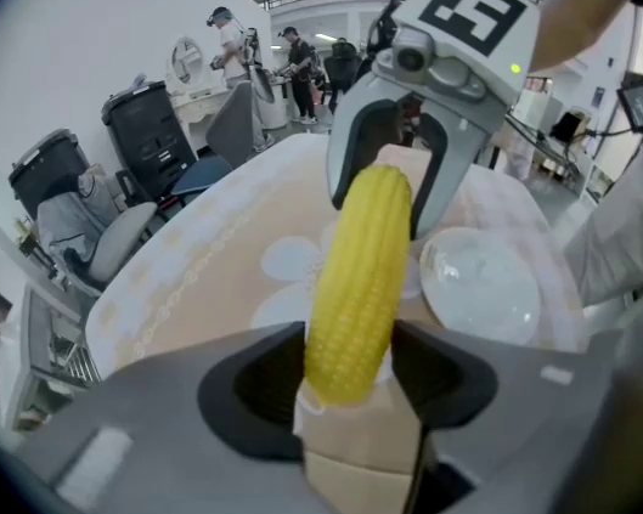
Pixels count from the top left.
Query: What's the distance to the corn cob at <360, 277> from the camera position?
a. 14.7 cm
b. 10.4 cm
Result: b
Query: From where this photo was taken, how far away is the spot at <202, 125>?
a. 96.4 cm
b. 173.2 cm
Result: b
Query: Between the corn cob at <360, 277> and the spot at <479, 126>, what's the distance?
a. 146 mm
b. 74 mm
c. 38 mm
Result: a
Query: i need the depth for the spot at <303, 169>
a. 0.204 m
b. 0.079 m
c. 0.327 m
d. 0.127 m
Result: c
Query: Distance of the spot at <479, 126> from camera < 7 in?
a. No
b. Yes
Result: b
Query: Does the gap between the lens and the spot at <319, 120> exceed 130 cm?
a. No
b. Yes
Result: b
